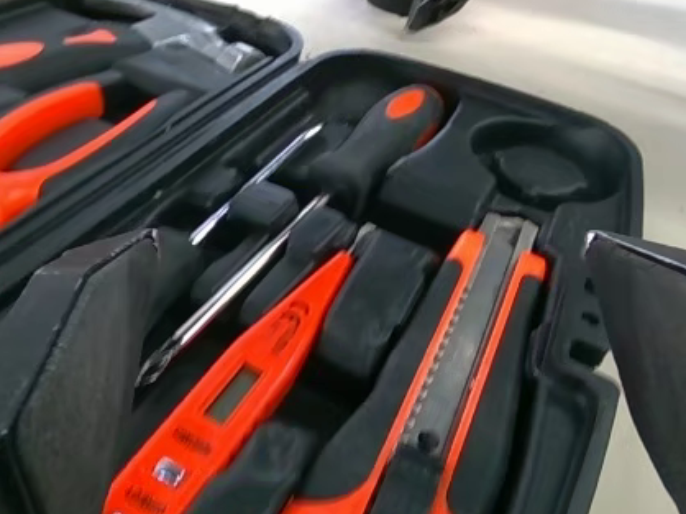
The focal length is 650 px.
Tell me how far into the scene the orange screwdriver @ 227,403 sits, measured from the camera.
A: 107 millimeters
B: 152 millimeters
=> B
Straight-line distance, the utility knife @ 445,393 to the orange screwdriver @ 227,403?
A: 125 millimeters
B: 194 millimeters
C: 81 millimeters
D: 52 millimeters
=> D
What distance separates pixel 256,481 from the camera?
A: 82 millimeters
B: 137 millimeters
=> B
